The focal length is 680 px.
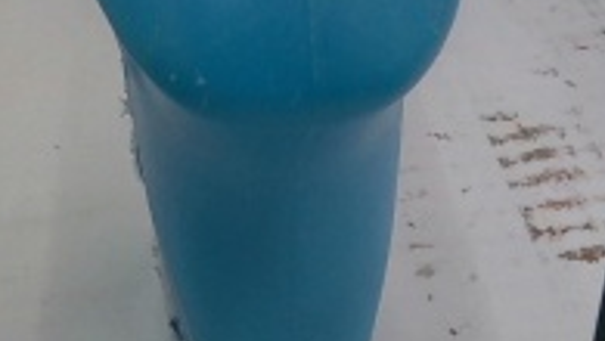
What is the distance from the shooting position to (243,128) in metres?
0.078

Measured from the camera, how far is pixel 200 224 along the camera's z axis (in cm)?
10.1

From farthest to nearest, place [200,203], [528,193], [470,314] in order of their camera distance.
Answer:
1. [528,193]
2. [470,314]
3. [200,203]

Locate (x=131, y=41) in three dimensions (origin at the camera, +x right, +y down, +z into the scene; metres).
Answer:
(-0.020, -0.015, 0.077)

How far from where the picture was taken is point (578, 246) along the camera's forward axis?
0.239 m

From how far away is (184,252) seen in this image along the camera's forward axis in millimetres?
109

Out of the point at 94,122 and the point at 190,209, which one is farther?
the point at 94,122

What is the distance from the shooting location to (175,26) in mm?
73

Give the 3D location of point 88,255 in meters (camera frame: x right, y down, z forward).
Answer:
(-0.075, 0.030, 0.229)

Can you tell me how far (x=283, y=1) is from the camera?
7.2 centimetres

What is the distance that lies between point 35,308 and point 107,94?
0.104 m

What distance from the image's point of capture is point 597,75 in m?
0.297

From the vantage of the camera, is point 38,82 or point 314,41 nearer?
point 314,41

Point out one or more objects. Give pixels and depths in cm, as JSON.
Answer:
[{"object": "bottle", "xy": [265, 125], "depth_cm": 7.8}]

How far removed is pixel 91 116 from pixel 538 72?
0.617 ft

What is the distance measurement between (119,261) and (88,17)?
0.145 metres

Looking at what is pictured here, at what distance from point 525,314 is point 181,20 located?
18.1 cm

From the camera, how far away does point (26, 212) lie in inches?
9.49
